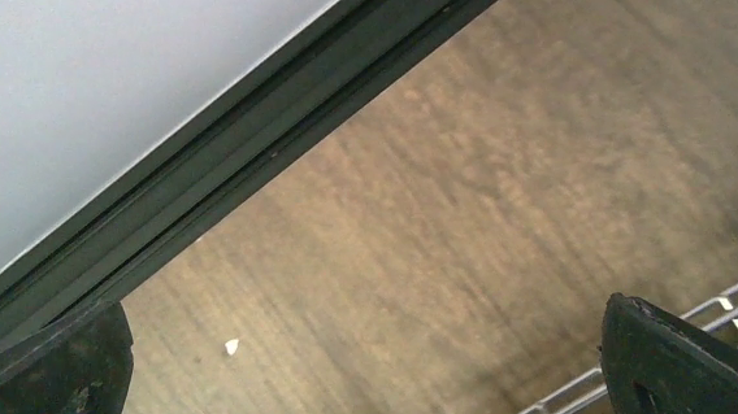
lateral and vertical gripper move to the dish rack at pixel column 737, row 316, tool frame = Right: 175mm and down: 100mm.
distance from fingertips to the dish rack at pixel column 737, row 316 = 229mm.
